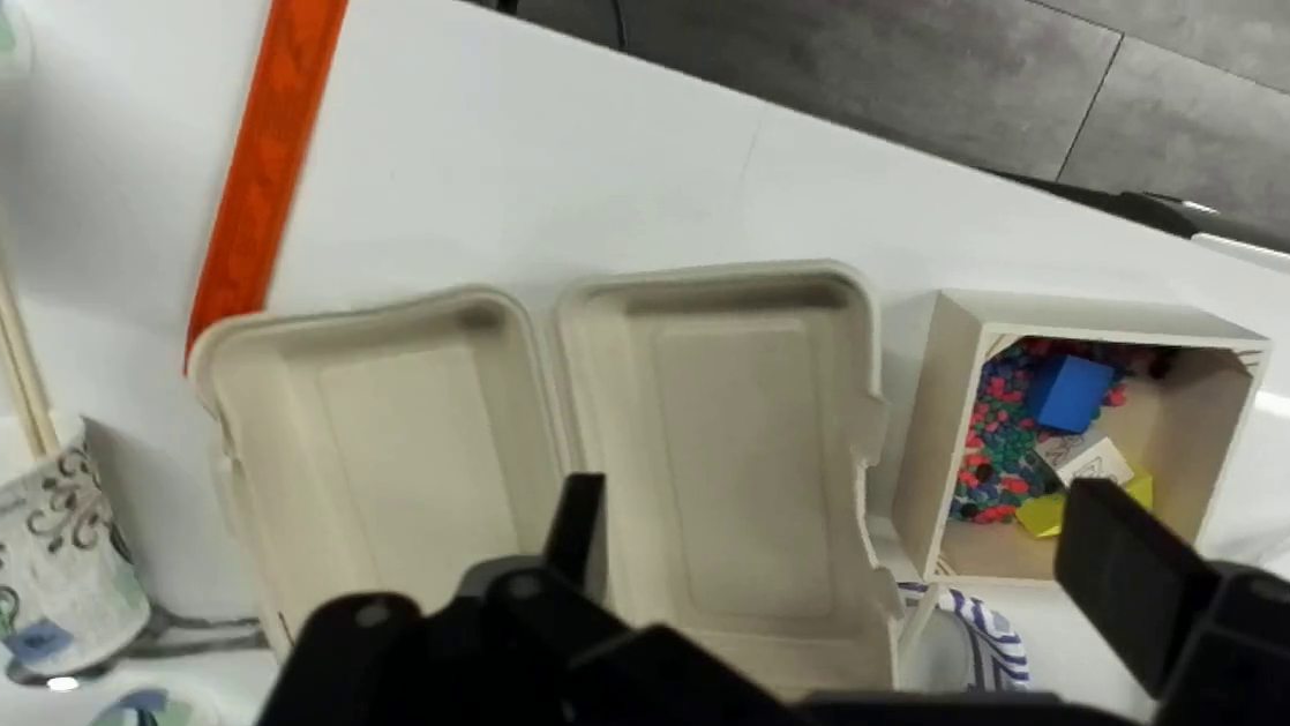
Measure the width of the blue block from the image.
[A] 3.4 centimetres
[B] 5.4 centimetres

[A]

